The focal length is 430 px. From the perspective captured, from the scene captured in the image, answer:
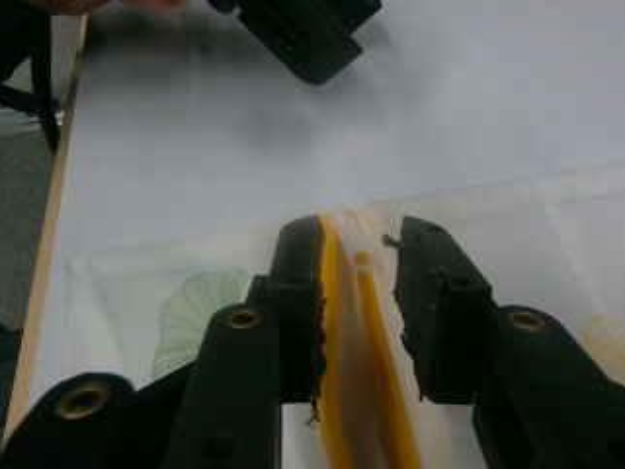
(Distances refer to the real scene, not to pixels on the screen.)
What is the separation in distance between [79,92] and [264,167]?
0.348 ft

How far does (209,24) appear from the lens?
8.73 inches

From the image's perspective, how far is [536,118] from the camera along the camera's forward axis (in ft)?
0.561

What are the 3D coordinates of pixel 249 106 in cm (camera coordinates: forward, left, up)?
(18.9, 2.8, 5.7)

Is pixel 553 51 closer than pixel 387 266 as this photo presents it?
No

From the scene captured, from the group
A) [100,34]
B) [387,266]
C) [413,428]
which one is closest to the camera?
[413,428]

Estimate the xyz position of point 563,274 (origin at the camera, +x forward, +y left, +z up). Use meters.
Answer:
(0.136, -0.081, -0.013)

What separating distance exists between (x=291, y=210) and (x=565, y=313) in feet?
0.317

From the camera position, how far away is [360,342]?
0.130 meters

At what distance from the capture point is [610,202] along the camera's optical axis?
14.7 cm

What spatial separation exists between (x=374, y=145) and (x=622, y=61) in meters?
0.118

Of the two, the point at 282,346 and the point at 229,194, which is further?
the point at 229,194

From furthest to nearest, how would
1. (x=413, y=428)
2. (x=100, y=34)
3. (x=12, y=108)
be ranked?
(x=12, y=108) > (x=100, y=34) > (x=413, y=428)

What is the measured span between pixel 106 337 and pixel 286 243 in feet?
0.276

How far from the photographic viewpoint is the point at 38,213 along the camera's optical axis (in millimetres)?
973

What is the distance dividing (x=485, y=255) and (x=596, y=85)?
0.101 meters

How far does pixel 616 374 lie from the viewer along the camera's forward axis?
119 mm

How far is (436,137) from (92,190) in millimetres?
140

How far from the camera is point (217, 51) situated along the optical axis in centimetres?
21.0

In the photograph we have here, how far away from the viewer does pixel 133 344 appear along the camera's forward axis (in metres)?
0.136

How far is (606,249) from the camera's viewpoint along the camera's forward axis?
13.8 cm

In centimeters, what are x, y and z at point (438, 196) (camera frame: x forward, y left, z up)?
(15.7, -4.7, 1.4)
